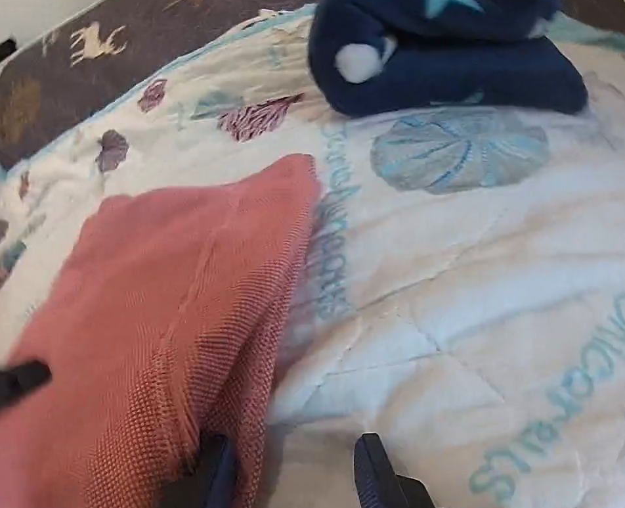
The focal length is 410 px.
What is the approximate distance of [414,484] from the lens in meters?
0.084

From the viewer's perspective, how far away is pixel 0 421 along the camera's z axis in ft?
0.446

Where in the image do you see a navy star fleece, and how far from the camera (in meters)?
(438, 46), 0.257 meters

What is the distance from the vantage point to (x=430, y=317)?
13.0 cm

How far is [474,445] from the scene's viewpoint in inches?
3.71

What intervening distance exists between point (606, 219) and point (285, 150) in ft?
0.682

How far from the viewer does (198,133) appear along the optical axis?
391 millimetres

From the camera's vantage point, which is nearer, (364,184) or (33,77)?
(364,184)

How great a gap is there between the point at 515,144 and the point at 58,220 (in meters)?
0.499

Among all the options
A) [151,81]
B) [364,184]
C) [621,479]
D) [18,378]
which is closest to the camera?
[621,479]

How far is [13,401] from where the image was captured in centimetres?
14.2

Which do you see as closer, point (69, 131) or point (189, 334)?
point (189, 334)

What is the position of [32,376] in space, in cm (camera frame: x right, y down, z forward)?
(-13.2, 5.1, 15.1)

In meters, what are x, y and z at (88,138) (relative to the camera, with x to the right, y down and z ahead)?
(-0.509, -0.297, 0.824)

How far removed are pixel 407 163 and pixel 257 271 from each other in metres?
0.116

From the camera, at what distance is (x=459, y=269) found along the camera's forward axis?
0.472 ft

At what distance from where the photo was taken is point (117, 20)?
97.1cm

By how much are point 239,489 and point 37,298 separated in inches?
11.96
